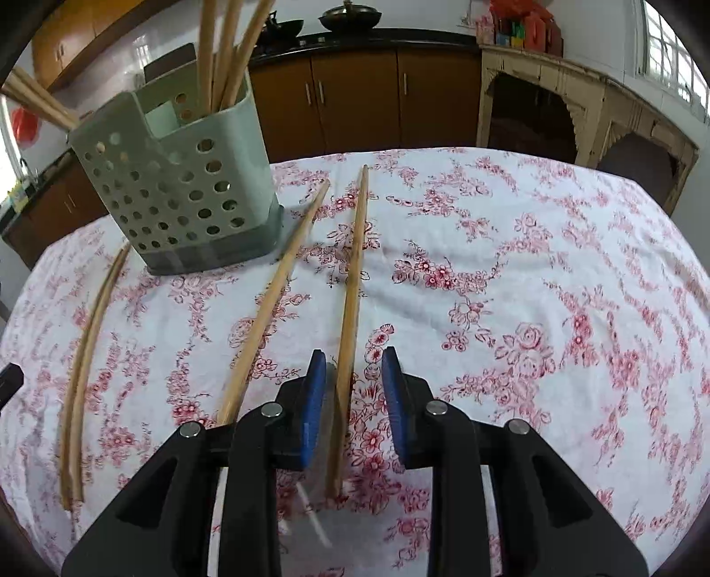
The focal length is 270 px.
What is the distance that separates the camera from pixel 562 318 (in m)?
0.13

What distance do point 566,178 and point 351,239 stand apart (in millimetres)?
295

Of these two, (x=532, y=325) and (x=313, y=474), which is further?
(x=532, y=325)

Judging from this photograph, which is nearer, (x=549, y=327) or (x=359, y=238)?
(x=549, y=327)

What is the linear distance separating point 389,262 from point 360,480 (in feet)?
0.42

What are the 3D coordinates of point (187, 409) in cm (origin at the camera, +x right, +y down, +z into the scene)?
(-9.1, 6.6, 11.8)

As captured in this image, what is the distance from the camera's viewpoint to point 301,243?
189mm

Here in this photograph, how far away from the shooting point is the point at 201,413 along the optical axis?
0.383 ft

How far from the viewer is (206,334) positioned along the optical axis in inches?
5.84

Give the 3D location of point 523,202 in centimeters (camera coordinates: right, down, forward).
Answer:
(15.8, -8.1, 21.3)

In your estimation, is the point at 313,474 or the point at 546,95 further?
the point at 546,95

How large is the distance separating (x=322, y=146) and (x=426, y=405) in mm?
1373

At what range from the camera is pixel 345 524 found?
83 mm

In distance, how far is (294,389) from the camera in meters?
0.09

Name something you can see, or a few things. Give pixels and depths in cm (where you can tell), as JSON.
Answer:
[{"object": "worn wooden side table", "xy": [577, 102]}, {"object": "grey-green perforated utensil holder", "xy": [178, 195], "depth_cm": 13.7}]

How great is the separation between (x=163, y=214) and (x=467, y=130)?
4.768 ft

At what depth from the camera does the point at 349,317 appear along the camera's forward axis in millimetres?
149

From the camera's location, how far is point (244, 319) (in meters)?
0.15
